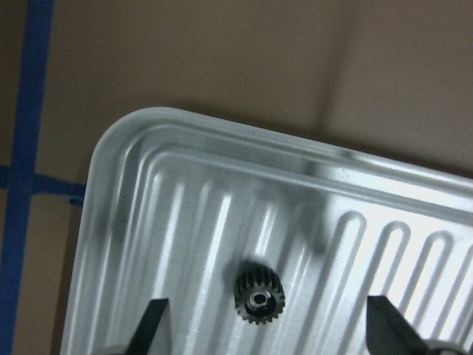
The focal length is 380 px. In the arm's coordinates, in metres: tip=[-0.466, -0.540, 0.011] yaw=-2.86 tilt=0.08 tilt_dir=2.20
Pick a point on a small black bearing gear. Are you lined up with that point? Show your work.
Small black bearing gear: at (259, 295)
Where the gripper would land: (266, 310)
Error right in the image ≈ -0.003 m
Error up in the image ≈ 0.005 m
Image right, in the arm's axes = (cos(yaw), sin(yaw)) = (cos(-2.86), sin(-2.86)) = (-0.961, -0.278)
Image up, in the arm's axes = (-sin(yaw), cos(yaw)) = (0.278, -0.961)
Move = error right × image right + error up × image up = -0.003 × (-0.961, -0.278) + 0.005 × (0.278, -0.961) = (0.004, -0.004) m
Target = tip + move = (-0.466, -0.540) + (0.004, -0.004) = (-0.462, -0.544) m
Distance to move = √(0.004² + (-0.004)²) = 0.006 m
Lined up (within 0.02 m)? 0.006 < 0.02, so yes
